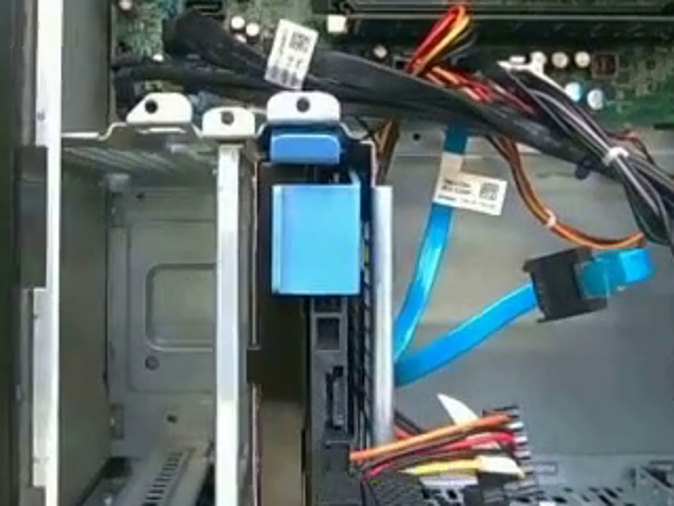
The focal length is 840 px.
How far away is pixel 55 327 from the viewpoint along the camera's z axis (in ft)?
0.615

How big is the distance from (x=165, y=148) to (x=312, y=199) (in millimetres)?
59

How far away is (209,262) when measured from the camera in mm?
352

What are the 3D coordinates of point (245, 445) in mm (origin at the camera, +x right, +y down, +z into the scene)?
(-22, 46, 205)

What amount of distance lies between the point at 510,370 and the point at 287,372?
0.181 m

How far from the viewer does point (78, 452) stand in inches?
11.08

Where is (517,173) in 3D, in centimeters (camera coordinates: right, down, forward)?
(6.8, -3.0, 31.8)

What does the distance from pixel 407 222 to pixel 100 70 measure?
0.140 m

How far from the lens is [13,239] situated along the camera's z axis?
181 mm

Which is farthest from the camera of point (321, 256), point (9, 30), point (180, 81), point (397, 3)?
point (397, 3)

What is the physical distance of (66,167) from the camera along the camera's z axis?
10.76 inches

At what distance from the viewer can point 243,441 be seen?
205 mm

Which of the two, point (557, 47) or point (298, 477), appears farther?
point (557, 47)

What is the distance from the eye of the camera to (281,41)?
26.1 centimetres

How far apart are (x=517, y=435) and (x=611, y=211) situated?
0.524ft

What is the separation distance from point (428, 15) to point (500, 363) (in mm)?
149

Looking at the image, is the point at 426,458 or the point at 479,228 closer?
the point at 426,458

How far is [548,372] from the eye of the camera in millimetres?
364

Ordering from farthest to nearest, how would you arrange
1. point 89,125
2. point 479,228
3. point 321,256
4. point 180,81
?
point 479,228 → point 89,125 → point 180,81 → point 321,256

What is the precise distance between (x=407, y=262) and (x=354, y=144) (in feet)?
0.509

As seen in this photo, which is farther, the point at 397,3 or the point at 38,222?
the point at 397,3

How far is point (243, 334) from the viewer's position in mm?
205

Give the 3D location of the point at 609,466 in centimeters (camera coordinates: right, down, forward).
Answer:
(11.5, 9.0, 36.4)
